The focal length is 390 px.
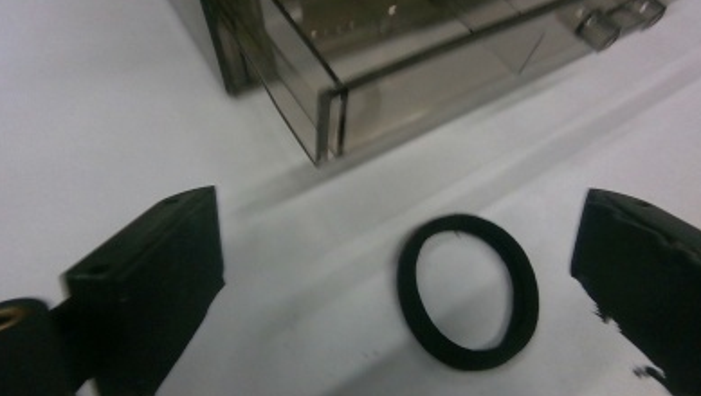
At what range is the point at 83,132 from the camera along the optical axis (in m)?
0.154

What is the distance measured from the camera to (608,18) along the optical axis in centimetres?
12.4

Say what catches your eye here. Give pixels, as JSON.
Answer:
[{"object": "black elastic ring", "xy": [467, 290]}]

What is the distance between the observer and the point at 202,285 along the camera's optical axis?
8.7 centimetres

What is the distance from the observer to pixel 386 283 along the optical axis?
0.424ft

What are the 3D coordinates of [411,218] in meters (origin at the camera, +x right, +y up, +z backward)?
(0.022, -0.008, -0.142)

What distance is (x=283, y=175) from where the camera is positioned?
149 mm

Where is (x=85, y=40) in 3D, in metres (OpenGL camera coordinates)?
(-0.121, 0.072, -0.179)

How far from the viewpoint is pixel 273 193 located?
0.474 feet

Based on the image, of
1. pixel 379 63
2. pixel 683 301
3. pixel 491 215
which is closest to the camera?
pixel 683 301

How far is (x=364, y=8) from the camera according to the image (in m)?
0.180

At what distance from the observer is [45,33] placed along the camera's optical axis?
0.592 feet

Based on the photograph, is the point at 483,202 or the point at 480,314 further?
the point at 483,202

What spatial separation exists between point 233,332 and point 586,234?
0.100 m

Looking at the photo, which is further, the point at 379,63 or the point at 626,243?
the point at 379,63

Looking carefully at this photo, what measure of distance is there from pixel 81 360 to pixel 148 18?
17.7 cm

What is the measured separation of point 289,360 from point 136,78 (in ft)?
0.444
